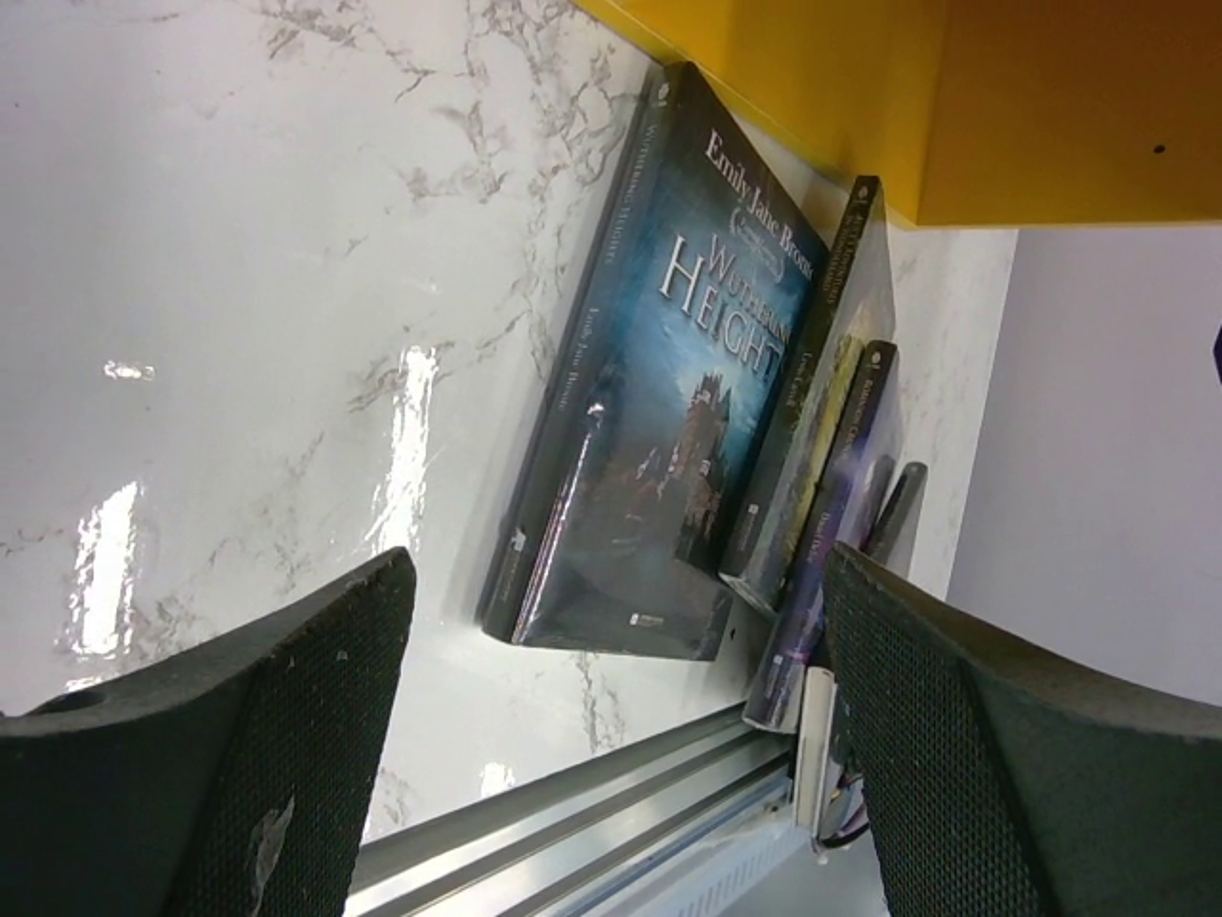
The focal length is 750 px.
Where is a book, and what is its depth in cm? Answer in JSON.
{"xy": [707, 262], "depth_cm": 29.7}
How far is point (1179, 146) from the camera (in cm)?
40.0
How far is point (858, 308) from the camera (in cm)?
38.7
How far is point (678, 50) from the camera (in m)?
0.276
